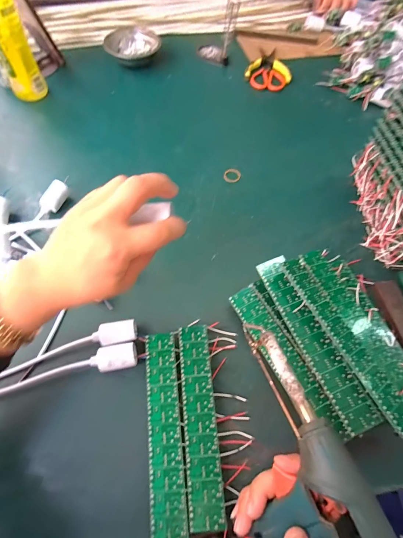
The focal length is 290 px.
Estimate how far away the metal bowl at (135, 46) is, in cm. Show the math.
Edge pixels: (102, 45), (161, 45)
Actual span: about 14.0 cm
Span in pixels = 161 - 102 = 59 px
Depth = focal length * actual span / span in pixels = 290 * 14.0 / 59 = 68.8 cm
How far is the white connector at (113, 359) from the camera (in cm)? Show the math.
Edge pixels: (89, 362), (136, 353)
Actual span: about 5.8 cm
Span in pixels = sqrt((136 - 89)^2 + (362 - 353)^2) = 48 px
Depth = focal length * actual span / span in pixels = 290 * 5.8 / 48 = 35.0 cm
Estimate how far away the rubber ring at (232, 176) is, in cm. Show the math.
Edge pixels: (223, 175), (241, 175)
Actual span: about 3.3 cm
Span in pixels = 241 - 223 = 18 px
Depth = focal length * actual span / span in pixels = 290 * 3.3 / 18 = 53.2 cm
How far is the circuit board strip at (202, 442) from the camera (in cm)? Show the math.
Edge pixels: (195, 325), (208, 533)
Actual span: about 23.2 cm
Span in pixels = sqrt((208 - 195)^2 + (533 - 325)^2) = 208 px
Depth = focal length * actual span / span in pixels = 290 * 23.2 / 208 = 32.3 cm
